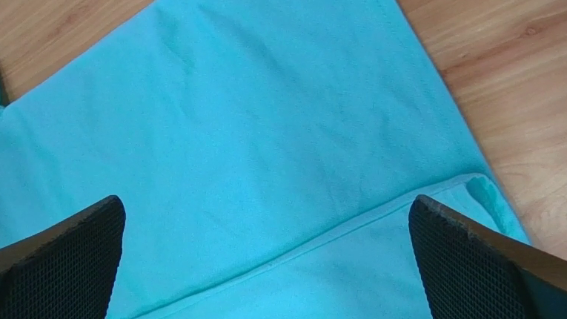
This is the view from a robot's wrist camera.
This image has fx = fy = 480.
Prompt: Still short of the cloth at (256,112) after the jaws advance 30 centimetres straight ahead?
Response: no

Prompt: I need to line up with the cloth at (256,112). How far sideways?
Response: 1.2 centimetres left

